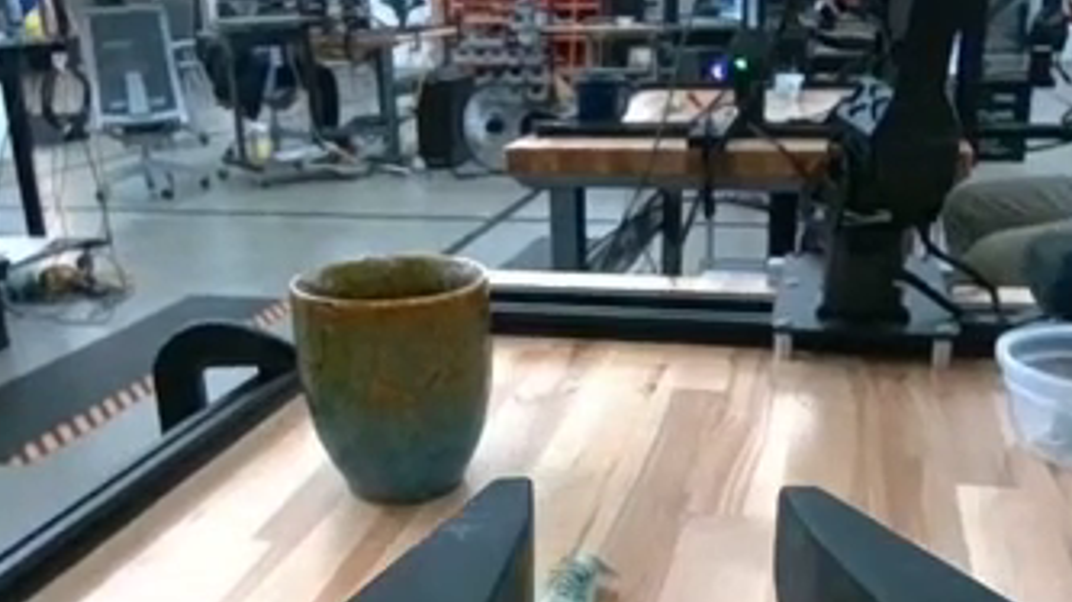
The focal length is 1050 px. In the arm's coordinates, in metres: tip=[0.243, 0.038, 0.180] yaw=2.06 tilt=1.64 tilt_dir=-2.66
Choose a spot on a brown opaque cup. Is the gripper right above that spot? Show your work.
Brown opaque cup: at (391, 313)
Going straight down, the gripper lands: below the image
Gap right in the image ≈ -0.100 m
Gap up in the image ≈ 0.384 m
Image right, in the arm's axes = (cos(yaw), sin(yaw)) = (cos(2.06), sin(2.06)) = (-0.470, 0.883)
Image up, in the arm's axes = (-sin(yaw), cos(yaw)) = (-0.883, -0.470)
Move = gap right × image right + gap up × image up = -0.100 × (-0.470, 0.883) + 0.384 × (-0.883, -0.470) = (-0.292, -0.269) m
Target = tip + move = (0.243, 0.038) + (-0.292, -0.269) = (-0.049, -0.231) m
Length of the move = √((-0.292)² + (-0.269)²) = 0.397 m
Lined up (within 0.02 m)? 0.397 ≥ 0.02, so no
